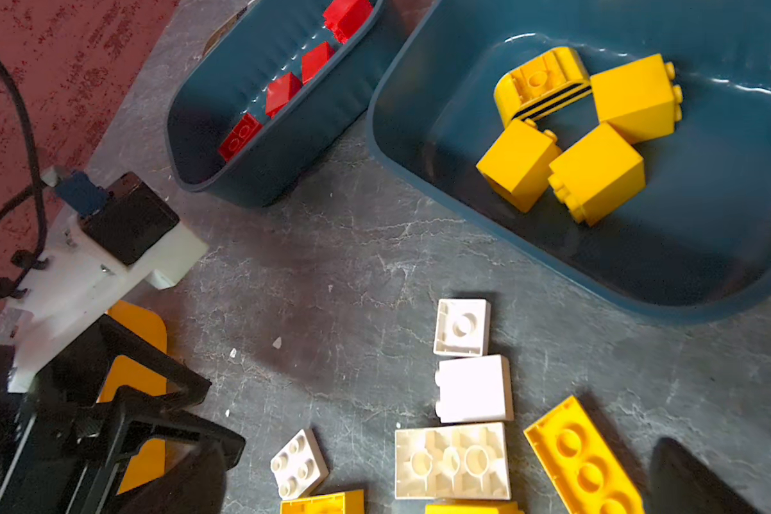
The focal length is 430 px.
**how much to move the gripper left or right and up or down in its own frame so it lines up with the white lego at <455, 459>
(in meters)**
It's 0.016 m to the right and 0.119 m down.

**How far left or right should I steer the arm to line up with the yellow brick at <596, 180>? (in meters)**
Just about 0.094 m to the right.

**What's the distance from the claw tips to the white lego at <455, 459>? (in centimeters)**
Around 14.9 cm, I'd say.

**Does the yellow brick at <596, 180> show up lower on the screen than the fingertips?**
No.

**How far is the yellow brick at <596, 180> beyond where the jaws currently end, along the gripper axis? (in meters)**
0.156 m forward.

